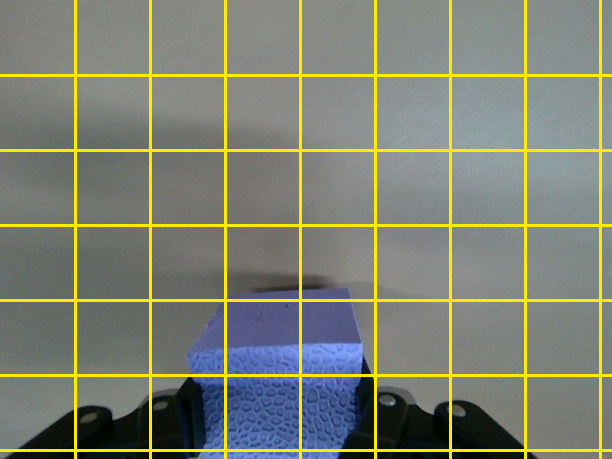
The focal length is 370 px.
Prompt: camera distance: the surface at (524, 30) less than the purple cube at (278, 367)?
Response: no

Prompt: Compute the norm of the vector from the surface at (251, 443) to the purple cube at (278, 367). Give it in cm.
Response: 2.9 cm

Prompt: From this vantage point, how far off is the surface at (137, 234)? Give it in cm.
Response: 19.2 cm

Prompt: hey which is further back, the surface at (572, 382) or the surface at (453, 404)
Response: the surface at (572, 382)

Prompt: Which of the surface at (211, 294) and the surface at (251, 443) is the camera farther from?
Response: the surface at (211, 294)

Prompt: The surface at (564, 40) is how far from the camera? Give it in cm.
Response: 17.2 cm

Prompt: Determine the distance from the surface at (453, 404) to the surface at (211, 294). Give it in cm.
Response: 13.2 cm

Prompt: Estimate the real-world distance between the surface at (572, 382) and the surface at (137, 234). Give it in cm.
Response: 25.8 cm

